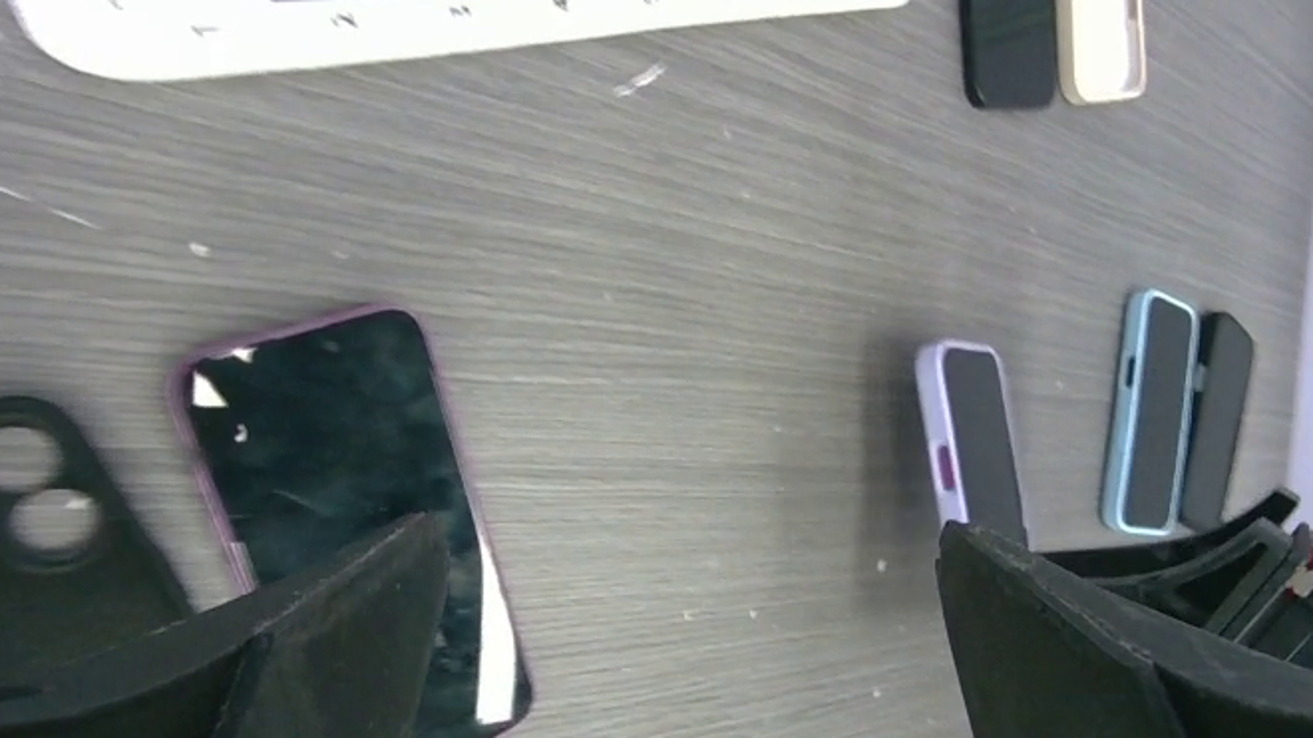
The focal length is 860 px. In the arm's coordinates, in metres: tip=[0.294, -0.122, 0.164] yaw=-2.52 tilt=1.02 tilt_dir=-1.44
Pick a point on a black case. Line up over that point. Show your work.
Black case: pixel (2, 546)
Going straight down, the gripper lands at: (405, 475)
Error right in the image ≈ -0.098 m
Error up in the image ≈ -0.013 m
Image right, in the arm's axes = (cos(yaw), sin(yaw)) = (cos(-2.52), sin(-2.52)) = (-0.813, -0.582)
Image up, in the arm's axes = (-sin(yaw), cos(yaw)) = (0.582, -0.813)
Move = error right · image right + error up · image up = -0.098 · (-0.813, -0.582) + (-0.013) · (0.582, -0.813) = (0.072, 0.068) m
Target = tip + move = (0.294, -0.122) + (0.072, 0.068) = (0.366, -0.054) m
Distance to move = √(0.072² + 0.068²) = 0.099 m
Lined up to begin with (within 0.02 m)? 0.099 ≥ 0.02, so no
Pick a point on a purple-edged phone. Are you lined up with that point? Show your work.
Purple-edged phone: pixel (347, 484)
Going straight down, the gripper lands at: (405, 475)
Error right in the image ≈ -0.018 m
Error up in the image ≈ -0.002 m
Image right, in the arm's axes = (cos(yaw), sin(yaw)) = (cos(-2.52), sin(-2.52)) = (-0.813, -0.582)
Image up, in the arm's axes = (-sin(yaw), cos(yaw)) = (0.582, -0.813)
Move = error right · image right + error up · image up = -0.018 · (-0.813, -0.582) + (-0.002) · (0.582, -0.813) = (0.013, 0.012) m
Target = tip + move = (0.294, -0.122) + (0.013, 0.012) = (0.307, -0.110) m
Distance to move = √(0.013² + 0.012²) = 0.018 m
Lined up (within 0.02 m)? 0.018 < 0.02, so yes
